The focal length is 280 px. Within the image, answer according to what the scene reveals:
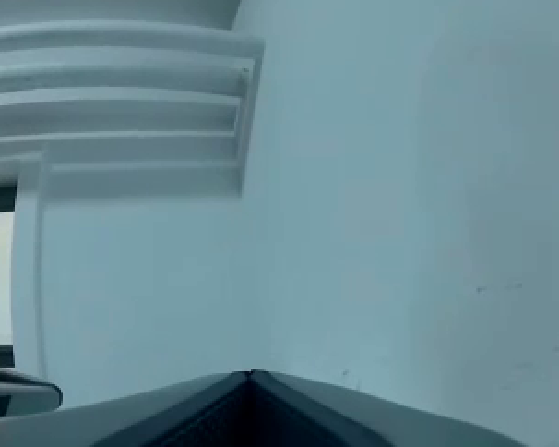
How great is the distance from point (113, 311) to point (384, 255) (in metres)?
1.056

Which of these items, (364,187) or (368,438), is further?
(364,187)

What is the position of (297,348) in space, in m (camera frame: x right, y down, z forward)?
(0.062, 0.391, 0.831)

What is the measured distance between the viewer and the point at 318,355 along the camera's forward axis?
73.0 centimetres

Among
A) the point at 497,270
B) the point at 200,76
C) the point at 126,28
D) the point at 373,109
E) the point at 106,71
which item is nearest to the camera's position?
the point at 497,270

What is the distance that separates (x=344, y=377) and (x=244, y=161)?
39.11 inches

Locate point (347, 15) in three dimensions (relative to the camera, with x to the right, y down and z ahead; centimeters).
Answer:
(16.6, -48.0, 56.2)

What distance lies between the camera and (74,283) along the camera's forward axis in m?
0.970

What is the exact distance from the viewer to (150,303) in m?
1.074

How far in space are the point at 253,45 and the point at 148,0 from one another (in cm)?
108.9

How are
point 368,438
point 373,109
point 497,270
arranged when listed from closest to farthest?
point 368,438, point 497,270, point 373,109

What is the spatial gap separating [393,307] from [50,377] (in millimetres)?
1273

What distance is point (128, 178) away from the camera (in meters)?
1.179

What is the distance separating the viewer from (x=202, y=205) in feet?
4.202

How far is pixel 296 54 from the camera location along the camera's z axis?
0.796m

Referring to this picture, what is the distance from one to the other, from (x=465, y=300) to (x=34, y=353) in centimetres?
138.1

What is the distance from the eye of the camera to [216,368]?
1.098 metres

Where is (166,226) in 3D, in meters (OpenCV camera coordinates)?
(-0.505, 0.011, 1.191)

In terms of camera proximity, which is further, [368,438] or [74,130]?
[74,130]

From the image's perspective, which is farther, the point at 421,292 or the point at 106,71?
the point at 106,71

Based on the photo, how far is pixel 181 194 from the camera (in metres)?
1.258

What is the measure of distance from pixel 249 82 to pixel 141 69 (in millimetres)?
462

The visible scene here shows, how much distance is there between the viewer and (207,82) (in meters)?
1.141
